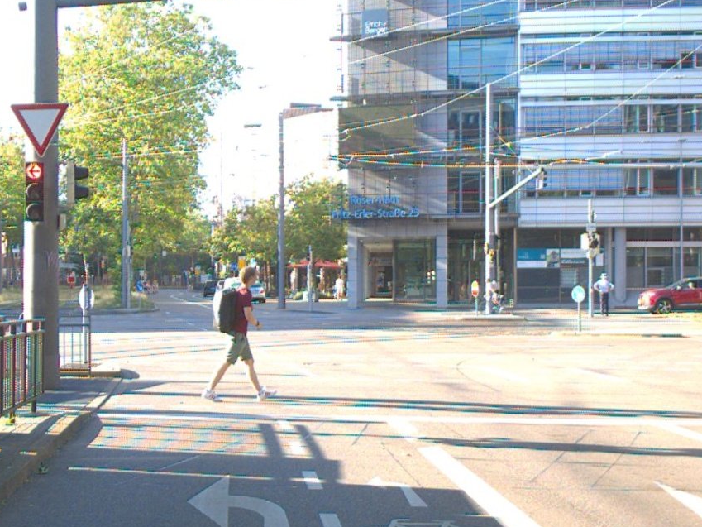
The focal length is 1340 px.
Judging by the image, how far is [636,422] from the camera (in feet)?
51.5

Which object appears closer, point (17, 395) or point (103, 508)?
point (103, 508)

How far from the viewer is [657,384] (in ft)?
71.0

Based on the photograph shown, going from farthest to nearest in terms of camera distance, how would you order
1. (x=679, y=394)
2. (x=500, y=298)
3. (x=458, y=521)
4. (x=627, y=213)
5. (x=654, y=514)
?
(x=627, y=213) > (x=500, y=298) > (x=679, y=394) > (x=654, y=514) > (x=458, y=521)

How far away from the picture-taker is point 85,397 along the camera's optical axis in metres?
17.6

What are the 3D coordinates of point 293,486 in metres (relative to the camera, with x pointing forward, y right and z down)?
(10.09, -0.43, 1.61)

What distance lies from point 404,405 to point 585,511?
8061 mm

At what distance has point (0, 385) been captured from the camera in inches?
492

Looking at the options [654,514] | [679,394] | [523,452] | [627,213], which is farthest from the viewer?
[627,213]

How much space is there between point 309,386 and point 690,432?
6.74 meters

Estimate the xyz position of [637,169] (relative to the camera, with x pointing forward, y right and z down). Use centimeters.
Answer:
(7314, 1541, -482)

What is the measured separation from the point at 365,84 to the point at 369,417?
2462 inches

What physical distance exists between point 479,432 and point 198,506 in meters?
5.70

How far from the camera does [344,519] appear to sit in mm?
8622

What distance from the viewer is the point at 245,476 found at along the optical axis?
10.5 meters

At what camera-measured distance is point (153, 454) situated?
11821 mm

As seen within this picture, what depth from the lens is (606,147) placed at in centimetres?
7306

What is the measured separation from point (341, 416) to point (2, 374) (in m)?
4.42

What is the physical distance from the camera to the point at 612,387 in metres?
20.8

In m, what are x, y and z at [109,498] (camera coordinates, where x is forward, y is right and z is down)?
(9.34, -1.71, 1.58)

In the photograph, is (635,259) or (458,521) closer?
(458,521)

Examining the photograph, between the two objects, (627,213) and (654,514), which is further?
(627,213)

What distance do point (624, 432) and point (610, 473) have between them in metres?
3.32
